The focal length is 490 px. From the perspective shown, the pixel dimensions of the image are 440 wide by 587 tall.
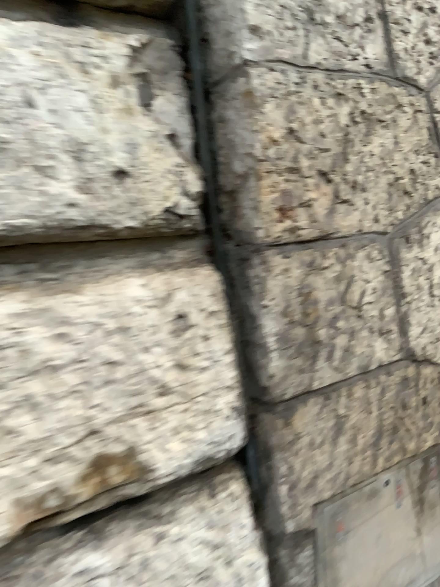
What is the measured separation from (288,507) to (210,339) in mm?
384

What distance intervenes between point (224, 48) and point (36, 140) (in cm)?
38

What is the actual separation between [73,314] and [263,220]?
0.38 metres

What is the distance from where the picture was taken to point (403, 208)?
1.10 meters

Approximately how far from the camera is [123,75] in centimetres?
86

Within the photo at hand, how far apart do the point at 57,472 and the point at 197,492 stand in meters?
0.29

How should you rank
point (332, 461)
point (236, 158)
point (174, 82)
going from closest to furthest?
point (236, 158) → point (174, 82) → point (332, 461)

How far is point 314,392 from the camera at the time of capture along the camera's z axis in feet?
3.27

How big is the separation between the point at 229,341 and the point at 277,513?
1.16 feet

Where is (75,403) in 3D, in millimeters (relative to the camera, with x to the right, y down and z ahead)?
(-225, 182, 770)

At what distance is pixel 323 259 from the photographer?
98 cm

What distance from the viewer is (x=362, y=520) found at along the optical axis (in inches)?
43.6

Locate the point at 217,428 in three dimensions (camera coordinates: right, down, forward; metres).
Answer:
(0.00, 0.26, 0.91)

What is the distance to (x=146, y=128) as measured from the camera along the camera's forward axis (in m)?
0.87

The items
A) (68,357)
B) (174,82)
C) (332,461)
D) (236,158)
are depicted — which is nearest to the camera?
(68,357)

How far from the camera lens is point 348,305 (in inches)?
40.6

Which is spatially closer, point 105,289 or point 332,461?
point 105,289

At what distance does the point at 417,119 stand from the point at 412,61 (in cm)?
12

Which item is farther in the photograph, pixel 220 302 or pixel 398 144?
pixel 398 144

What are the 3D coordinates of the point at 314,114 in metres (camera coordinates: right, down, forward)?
(0.18, -0.33, 0.94)

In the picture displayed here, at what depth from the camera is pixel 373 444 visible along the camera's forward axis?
1.11 metres

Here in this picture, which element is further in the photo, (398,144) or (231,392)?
(398,144)

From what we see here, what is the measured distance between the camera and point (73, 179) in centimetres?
78
